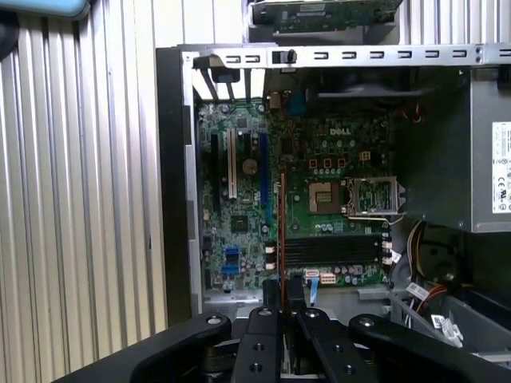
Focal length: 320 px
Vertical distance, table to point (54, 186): 0 mm
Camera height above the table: 419 mm
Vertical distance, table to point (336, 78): 152 mm
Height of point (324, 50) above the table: 171 mm
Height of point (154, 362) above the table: 334 mm
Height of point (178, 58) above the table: 171 mm
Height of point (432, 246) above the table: 0 mm
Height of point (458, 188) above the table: 136 mm
